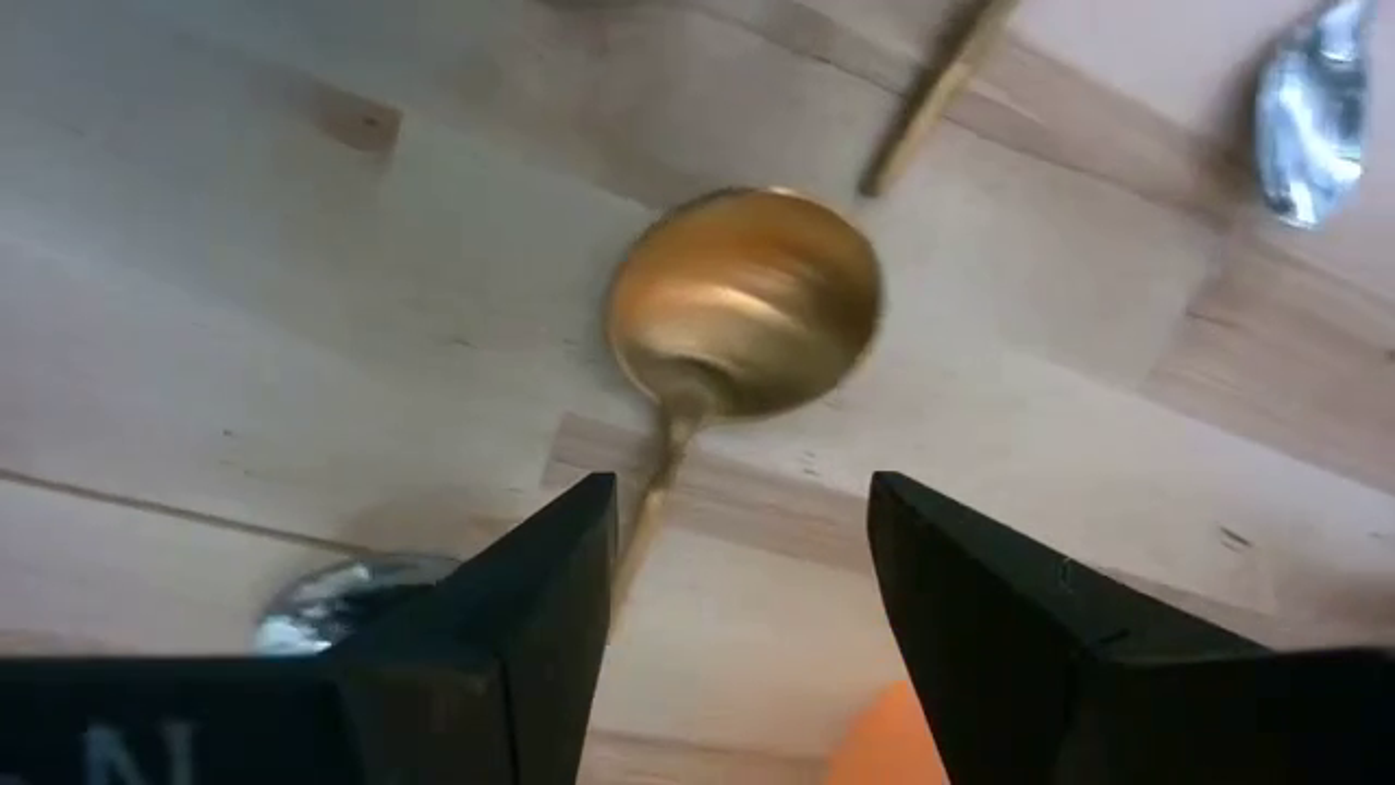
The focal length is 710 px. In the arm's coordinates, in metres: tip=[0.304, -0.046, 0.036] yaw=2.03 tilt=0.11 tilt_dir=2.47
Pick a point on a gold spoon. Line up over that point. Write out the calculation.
Gold spoon: pixel (748, 282)
Where the gripper would land: (724, 414)
Offset right in the picture ≈ 0.005 m
Offset up in the picture ≈ 0.028 m
Picture right, in the arm's axes = (cos(yaw), sin(yaw)) = (cos(2.03), sin(2.03)) = (-0.443, 0.896)
Picture up, in the arm's axes = (-sin(yaw), cos(yaw)) = (-0.896, -0.443)
Move = offset right × picture right + offset up × picture up = 0.005 × (-0.443, 0.896) + 0.028 × (-0.896, -0.443) = (-0.027, -0.008) m
Target = tip + move = (0.304, -0.046) + (-0.027, -0.008) = (0.277, -0.054) m
Length of the move = √((-0.027)² + (-0.008)²) = 0.028 m
Lined up before the move (within 0.02 m)? 0.028 ≥ 0.02, so no
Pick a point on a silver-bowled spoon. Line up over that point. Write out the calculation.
Silver-bowled spoon: pixel (1311, 105)
Where the gripper would land: (724, 414)
Offset right in the picture ≈ 0.123 m
Offset up in the picture ≈ 0.062 m
Picture right, in the arm's axes = (cos(yaw), sin(yaw)) = (cos(2.03), sin(2.03)) = (-0.443, 0.896)
Picture up, in the arm's axes = (-sin(yaw), cos(yaw)) = (-0.896, -0.443)
Move = offset right × picture right + offset up × picture up = 0.123 × (-0.443, 0.896) + 0.062 × (-0.896, -0.443) = (-0.110, 0.083) m
Target = tip + move = (0.304, -0.046) + (-0.110, 0.083) = (0.194, 0.037) m
Length of the move = √((-0.110)² + 0.083²) = 0.138 m
Lined up before the move (within 0.02 m)? 0.138 ≥ 0.02, so no
